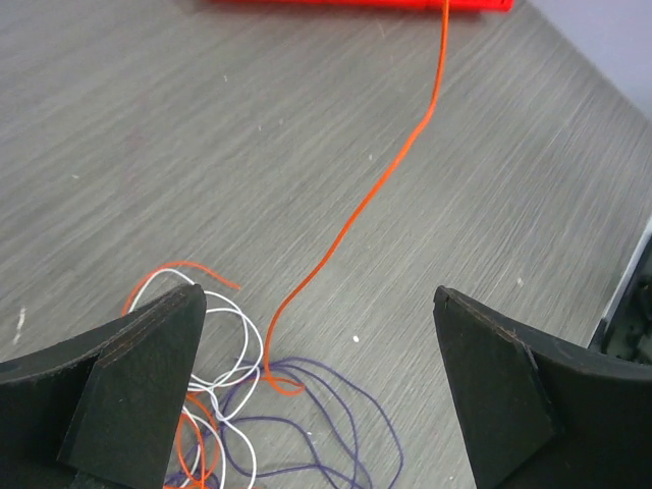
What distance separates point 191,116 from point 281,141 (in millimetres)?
80

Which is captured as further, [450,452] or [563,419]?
[450,452]

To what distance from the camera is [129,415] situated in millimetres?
92

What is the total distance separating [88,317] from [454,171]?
0.35 m

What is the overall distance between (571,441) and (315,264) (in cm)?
27.7

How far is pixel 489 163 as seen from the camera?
0.43m

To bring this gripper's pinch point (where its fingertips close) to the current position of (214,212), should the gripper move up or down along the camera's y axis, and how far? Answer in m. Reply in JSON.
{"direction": "up", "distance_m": 0.046}

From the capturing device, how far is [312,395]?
1.007 ft

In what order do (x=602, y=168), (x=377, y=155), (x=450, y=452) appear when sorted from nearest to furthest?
1. (x=450, y=452)
2. (x=377, y=155)
3. (x=602, y=168)

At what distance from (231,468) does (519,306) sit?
294mm

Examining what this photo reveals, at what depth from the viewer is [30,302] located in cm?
26.9

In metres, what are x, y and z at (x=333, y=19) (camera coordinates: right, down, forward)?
(0.007, -0.242, 0.423)

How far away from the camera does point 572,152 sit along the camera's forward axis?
1.563 ft

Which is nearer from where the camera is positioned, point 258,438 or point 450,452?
point 258,438

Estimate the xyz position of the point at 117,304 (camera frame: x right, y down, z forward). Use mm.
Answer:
(-150, 41, 285)

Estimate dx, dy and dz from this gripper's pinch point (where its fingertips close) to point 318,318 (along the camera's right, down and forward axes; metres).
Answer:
(-0.004, 0.040, 0.177)

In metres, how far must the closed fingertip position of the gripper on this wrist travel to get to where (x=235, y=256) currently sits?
0.18

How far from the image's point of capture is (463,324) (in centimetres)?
11.8

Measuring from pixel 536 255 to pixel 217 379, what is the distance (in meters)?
0.33

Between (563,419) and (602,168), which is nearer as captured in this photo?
(563,419)

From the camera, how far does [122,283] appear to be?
0.951 ft

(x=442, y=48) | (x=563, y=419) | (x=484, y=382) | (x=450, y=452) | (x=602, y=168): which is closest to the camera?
(x=563, y=419)

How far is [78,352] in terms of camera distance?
8.0 cm

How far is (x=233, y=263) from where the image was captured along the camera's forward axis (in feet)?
1.04

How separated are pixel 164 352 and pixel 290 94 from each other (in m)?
0.32

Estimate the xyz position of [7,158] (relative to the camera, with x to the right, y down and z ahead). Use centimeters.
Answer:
(-23.5, -6.5, 29.0)

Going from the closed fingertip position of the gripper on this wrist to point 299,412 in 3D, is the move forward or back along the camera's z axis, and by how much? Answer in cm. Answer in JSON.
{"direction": "forward", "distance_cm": 15.1}
